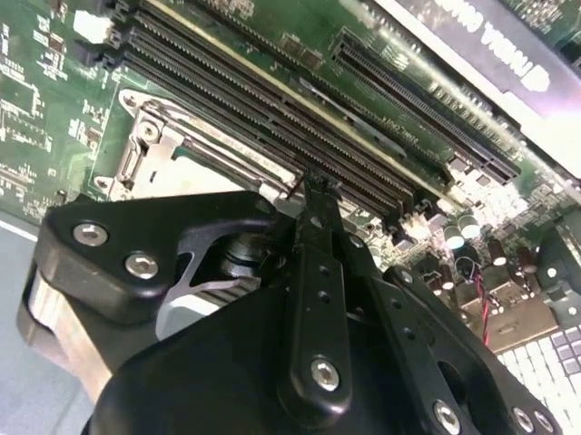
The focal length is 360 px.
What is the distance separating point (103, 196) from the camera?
0.189m

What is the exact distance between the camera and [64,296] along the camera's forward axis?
0.068 metres

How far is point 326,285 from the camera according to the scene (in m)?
0.086

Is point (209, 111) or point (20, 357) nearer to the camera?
point (209, 111)

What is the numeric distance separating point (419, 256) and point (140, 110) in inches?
6.05

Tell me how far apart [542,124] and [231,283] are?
3.30 inches

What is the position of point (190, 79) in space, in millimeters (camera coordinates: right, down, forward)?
(-39, -54, 141)

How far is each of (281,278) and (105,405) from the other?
0.174 feet

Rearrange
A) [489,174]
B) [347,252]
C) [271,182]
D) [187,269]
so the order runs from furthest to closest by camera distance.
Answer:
[271,182]
[489,174]
[347,252]
[187,269]

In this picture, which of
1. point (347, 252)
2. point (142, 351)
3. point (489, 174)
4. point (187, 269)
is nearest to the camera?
point (142, 351)

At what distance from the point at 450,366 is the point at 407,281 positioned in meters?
0.030

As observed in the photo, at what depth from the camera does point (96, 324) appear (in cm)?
6.6

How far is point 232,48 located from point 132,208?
0.180ft

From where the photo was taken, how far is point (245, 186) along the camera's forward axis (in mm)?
167

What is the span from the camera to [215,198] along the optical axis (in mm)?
102

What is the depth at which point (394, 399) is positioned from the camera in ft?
0.228

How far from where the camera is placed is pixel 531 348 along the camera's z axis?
0.169 meters

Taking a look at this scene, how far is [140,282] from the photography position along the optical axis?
67 millimetres

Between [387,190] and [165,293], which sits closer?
[165,293]

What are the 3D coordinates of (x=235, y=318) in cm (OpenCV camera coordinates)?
(-1.1, 2.1, 7.4)

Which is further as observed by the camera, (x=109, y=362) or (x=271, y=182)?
(x=271, y=182)

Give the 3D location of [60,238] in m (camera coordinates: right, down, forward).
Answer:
(-0.043, 0.004, 0.066)

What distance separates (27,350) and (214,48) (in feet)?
0.573
